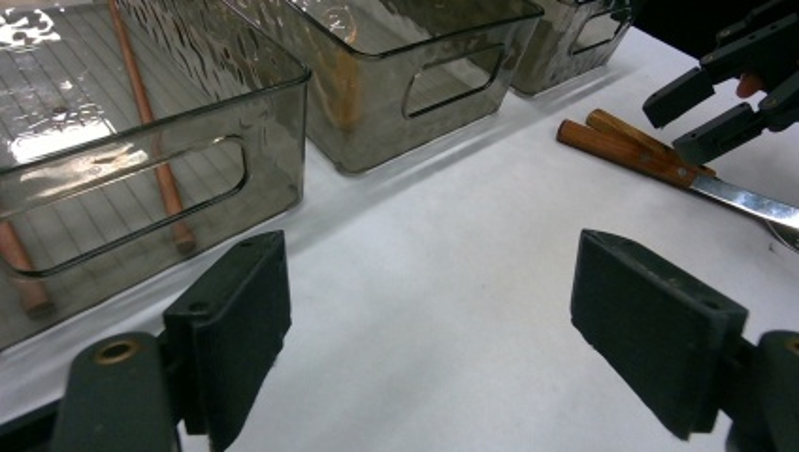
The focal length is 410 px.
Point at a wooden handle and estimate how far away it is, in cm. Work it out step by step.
Position in the image: (628, 155)
Opposite edges: (559, 128), (692, 179)
Size in pixels = sqrt((692 - 559)^2 + (179 - 128)^2) = 142 px
True size ≈ 9.9 cm
Depth = focal length * true size / size in pixels = 410 * 9.9 / 142 = 28.6 cm
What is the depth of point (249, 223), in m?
0.200
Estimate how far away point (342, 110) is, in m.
0.211
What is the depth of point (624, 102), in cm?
36.8
